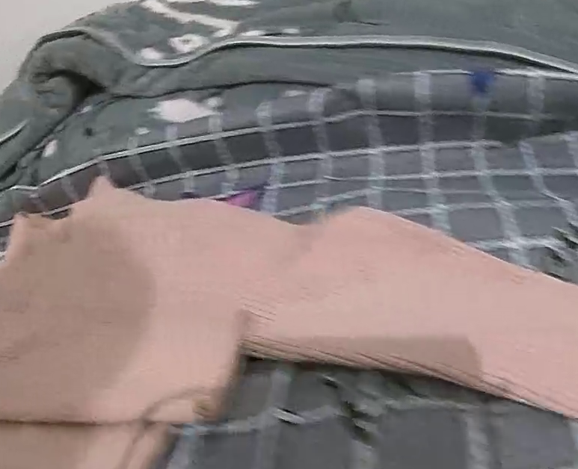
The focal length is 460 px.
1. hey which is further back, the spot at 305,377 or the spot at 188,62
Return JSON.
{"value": "spot at 188,62"}
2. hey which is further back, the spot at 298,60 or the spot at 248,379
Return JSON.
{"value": "spot at 298,60"}
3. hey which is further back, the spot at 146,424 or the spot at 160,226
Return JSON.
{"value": "spot at 160,226"}
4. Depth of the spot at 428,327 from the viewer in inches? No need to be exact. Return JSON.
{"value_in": 8}
